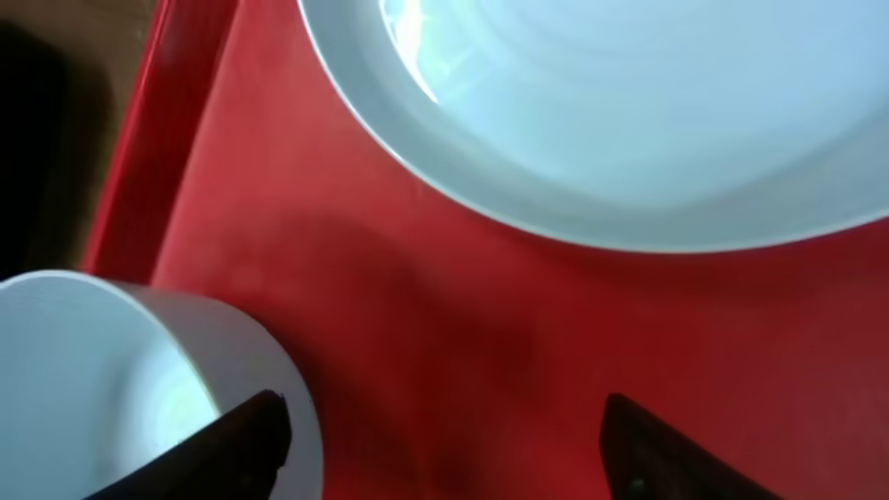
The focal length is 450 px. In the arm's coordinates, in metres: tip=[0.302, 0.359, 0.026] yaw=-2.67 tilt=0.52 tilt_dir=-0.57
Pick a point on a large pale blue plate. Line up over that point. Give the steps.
Large pale blue plate: at (625, 97)
Going straight down, the gripper lands at: (474, 373)
Offset right in the picture ≈ 0.040 m
Offset up in the picture ≈ 0.074 m
Picture right, in the arm's axes = (cos(yaw), sin(yaw)) = (cos(-2.67), sin(-2.67)) = (-0.891, -0.454)
Picture up, in the arm's axes = (-sin(yaw), cos(yaw)) = (0.454, -0.891)
Move = offset right × picture right + offset up × picture up = 0.040 × (-0.891, -0.454) + 0.074 × (0.454, -0.891) = (-0.002, -0.084) m
Target = tip + move = (0.302, 0.359) + (-0.002, -0.084) = (0.300, 0.275) m
Distance to move = √((-0.002)² + (-0.084)²) = 0.084 m
Lined up already (within 0.02 m)? 0.084 ≥ 0.02, so no
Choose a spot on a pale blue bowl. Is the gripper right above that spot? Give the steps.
Pale blue bowl: at (84, 375)
Going straight down, the gripper lands at: (474, 373)
Offset right in the picture ≈ -0.128 m
Offset up in the picture ≈ -0.008 m
Picture right, in the arm's axes = (cos(yaw), sin(yaw)) = (cos(-2.67), sin(-2.67)) = (-0.891, -0.454)
Picture up, in the arm's axes = (-sin(yaw), cos(yaw)) = (0.454, -0.891)
Move = offset right × picture right + offset up × picture up = -0.128 × (-0.891, -0.454) + (-0.008) × (0.454, -0.891) = (0.110, 0.065) m
Target = tip + move = (0.302, 0.359) + (0.110, 0.065) = (0.412, 0.424) m
Distance to move = √(0.110² + 0.065²) = 0.128 m
Lined up (within 0.02 m)? 0.128 ≥ 0.02, so no
